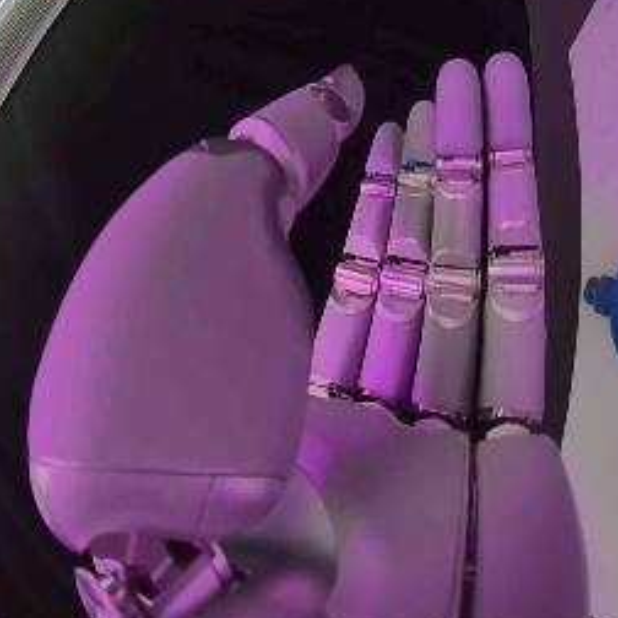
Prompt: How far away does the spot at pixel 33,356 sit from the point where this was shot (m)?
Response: 0.709 m

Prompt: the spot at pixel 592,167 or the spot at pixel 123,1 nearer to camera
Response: the spot at pixel 592,167

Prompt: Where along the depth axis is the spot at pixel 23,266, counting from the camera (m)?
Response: 0.741 m

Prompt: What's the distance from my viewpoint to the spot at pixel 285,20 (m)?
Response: 0.745 m

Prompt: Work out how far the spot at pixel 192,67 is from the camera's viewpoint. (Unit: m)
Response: 0.759 m

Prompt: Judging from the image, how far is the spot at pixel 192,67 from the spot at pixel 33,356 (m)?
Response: 0.758 m

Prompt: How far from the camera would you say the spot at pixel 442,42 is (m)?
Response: 0.687 m

